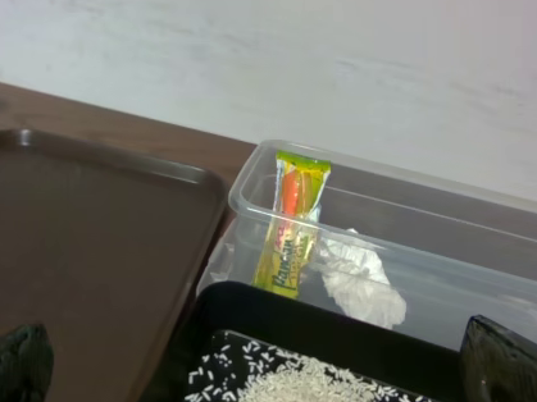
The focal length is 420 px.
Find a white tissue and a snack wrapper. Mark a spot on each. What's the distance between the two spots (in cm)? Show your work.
White tissue: pixel (363, 293), depth ≈ 32.8 cm
Snack wrapper: pixel (304, 172), depth ≈ 35.0 cm
Gap in the image plane ≈ 10.7 cm
Depth gap = 35.0 − 32.8 = 2.2 cm
Distance = √(gap in the image plane² + depth gap²) = √(10.7² + 2.2²) = 10.9 cm
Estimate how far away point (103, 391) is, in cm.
25.4
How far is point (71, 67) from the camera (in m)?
0.628
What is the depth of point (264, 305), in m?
0.290
